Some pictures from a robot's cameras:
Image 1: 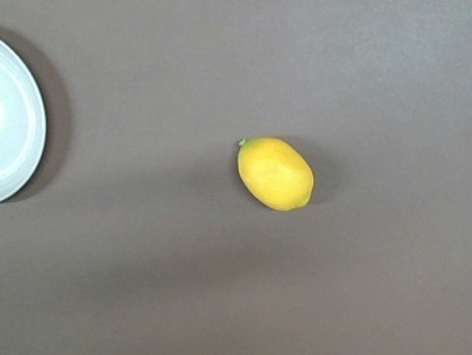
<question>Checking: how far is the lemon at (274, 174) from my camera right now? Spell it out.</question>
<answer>five hundred twenty-two millimetres</answer>
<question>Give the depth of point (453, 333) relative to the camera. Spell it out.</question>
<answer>five hundred fifty-eight millimetres</answer>
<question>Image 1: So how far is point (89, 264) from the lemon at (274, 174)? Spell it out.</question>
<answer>two hundred forty-nine millimetres</answer>
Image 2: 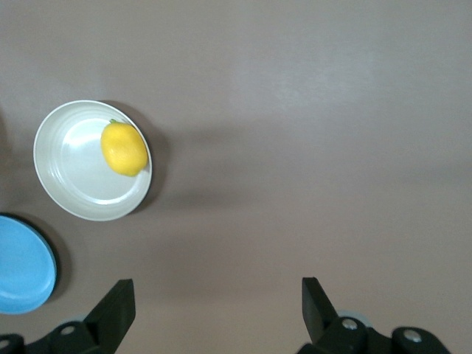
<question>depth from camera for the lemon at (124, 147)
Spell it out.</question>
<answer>three hundred ninety-seven millimetres</answer>
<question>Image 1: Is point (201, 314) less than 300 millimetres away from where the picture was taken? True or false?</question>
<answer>false</answer>
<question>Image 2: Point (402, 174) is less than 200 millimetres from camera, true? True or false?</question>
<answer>false</answer>
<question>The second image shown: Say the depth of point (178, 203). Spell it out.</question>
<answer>four hundred eighty-six millimetres</answer>
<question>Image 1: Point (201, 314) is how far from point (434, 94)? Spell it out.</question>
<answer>three hundred fifty-two millimetres</answer>
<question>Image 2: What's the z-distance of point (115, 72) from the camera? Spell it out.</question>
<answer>four hundred forty-six millimetres</answer>
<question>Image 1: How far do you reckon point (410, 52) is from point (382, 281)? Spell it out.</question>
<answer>two hundred forty-five millimetres</answer>
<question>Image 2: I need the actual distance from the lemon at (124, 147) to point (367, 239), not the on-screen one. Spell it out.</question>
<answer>four hundred eight millimetres</answer>
